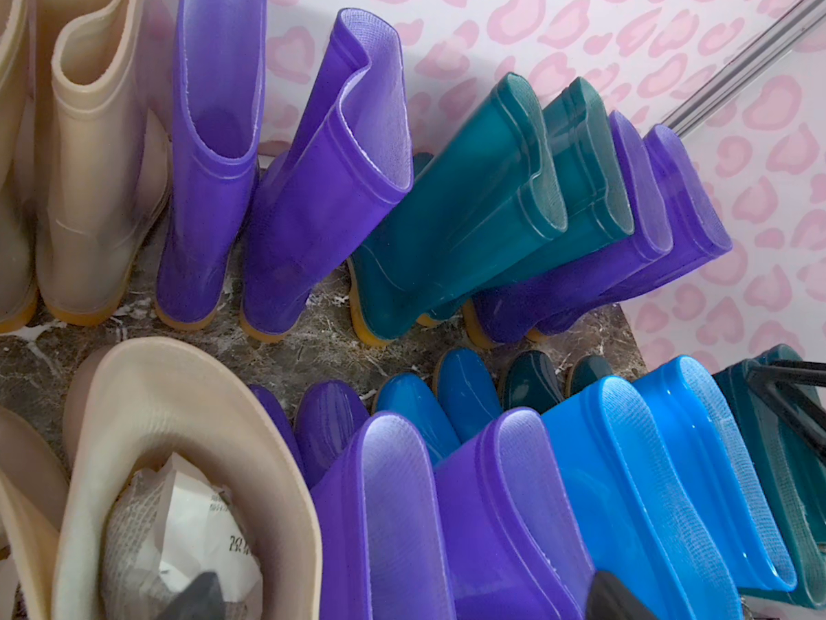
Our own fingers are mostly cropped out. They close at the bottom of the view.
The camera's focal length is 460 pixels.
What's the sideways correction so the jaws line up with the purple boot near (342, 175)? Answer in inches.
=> left by 1.5 inches
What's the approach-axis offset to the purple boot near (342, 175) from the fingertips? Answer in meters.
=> 0.237 meters
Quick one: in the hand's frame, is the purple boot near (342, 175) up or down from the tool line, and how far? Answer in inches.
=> up by 1.6 inches
